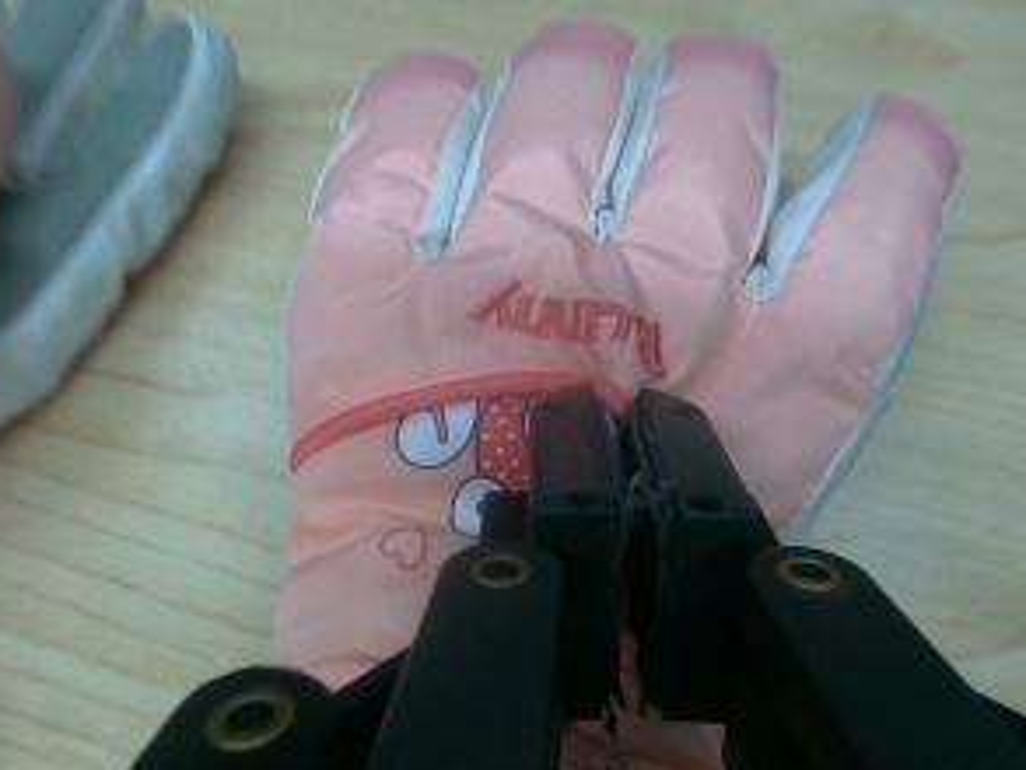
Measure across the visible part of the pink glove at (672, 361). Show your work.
True span ≈ 10.7 cm
Edges: (287, 348), (893, 370)
Apparent span = √((893 - 287)² + (370 - 348)²) = 606 px
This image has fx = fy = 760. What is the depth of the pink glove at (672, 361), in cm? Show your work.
Depth = focal length · true span / apparent span = 760 · 10.7 / 606 = 13.4 cm
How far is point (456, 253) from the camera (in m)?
0.14
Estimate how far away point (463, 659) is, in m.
0.06
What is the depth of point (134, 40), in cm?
17.6
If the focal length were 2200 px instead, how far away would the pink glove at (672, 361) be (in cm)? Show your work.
Depth = focal length · true span / apparent span = 2200 · 10.7 / 606 = 38.8 cm
